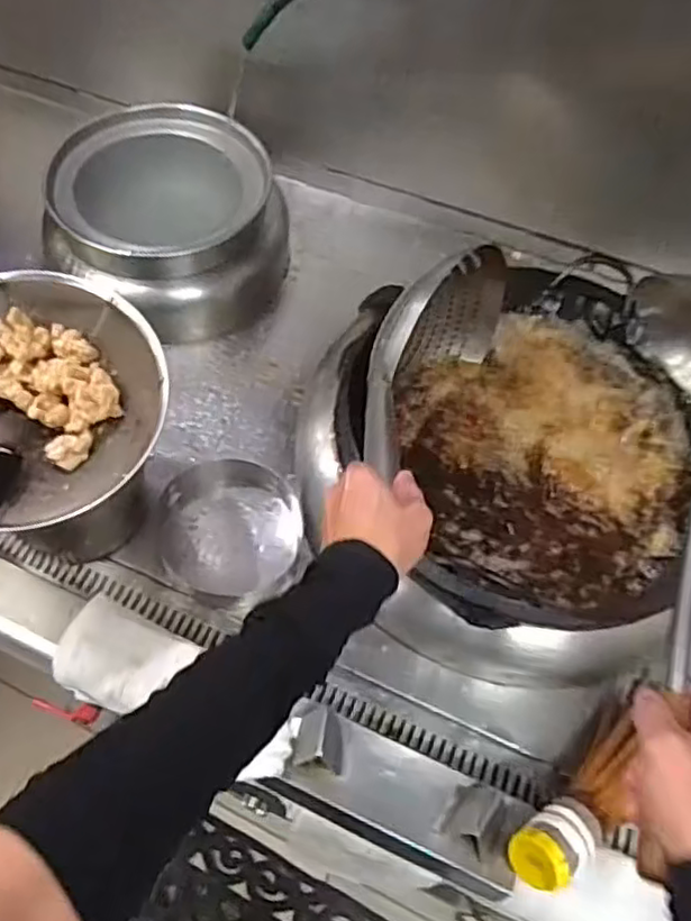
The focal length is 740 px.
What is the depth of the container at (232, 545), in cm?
92.4
